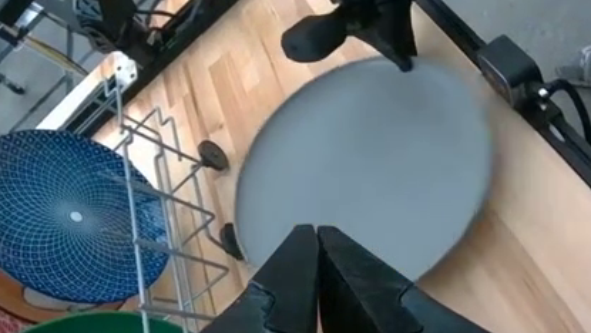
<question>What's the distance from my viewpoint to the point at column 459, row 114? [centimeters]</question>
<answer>42 cm</answer>
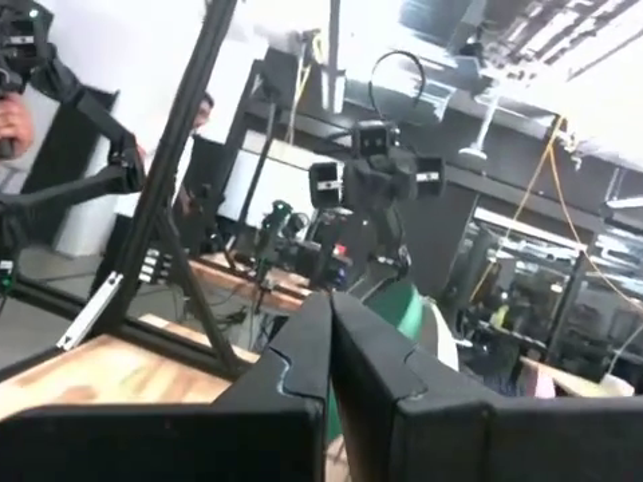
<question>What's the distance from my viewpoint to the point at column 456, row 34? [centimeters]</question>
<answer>306 cm</answer>
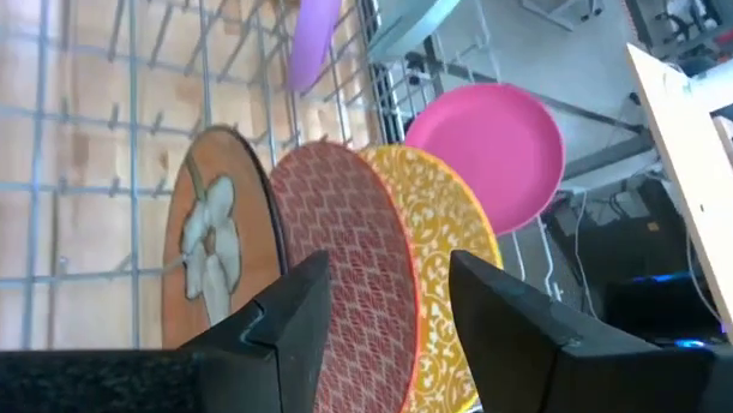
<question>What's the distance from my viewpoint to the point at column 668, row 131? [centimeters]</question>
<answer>141 cm</answer>
